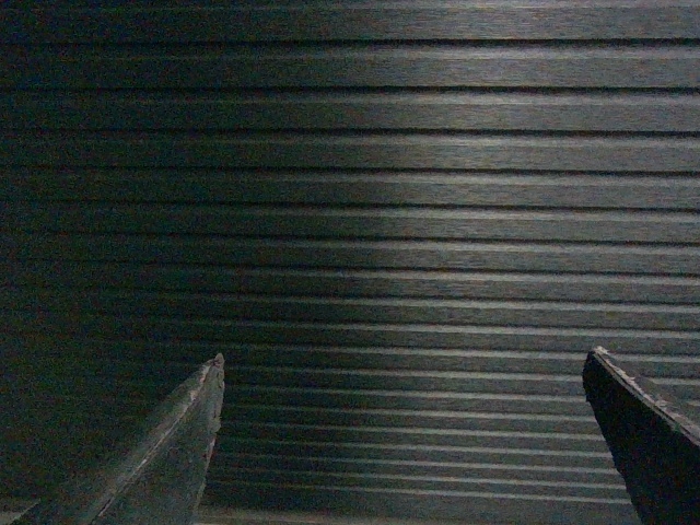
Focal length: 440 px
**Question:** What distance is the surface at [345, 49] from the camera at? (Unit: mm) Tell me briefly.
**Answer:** Roughly 235 mm from the viewpoint.

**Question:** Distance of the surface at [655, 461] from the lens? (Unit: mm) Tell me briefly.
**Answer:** It's 75 mm away.

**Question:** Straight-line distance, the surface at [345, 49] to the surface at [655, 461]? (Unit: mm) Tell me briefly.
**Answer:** That's roughly 229 mm.

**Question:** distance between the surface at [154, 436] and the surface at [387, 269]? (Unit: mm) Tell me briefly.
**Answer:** They're about 236 mm apart.

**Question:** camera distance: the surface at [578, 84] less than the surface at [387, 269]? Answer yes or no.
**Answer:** yes

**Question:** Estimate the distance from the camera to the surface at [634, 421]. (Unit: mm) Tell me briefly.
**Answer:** Around 79 mm.

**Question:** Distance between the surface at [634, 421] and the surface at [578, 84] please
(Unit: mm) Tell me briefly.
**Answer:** Straight line: 218 mm.

